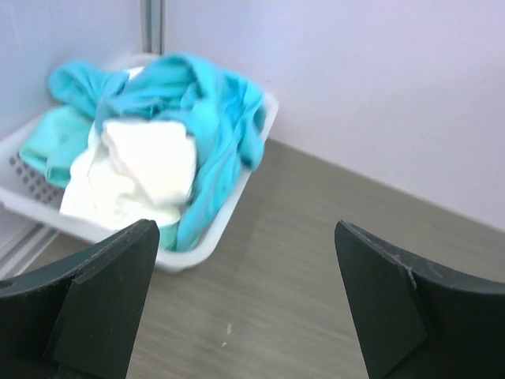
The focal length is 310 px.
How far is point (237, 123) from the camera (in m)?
0.34
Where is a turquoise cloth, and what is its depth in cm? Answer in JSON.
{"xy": [58, 138], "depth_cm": 34.5}
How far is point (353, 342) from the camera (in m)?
0.38
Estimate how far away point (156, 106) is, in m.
0.31
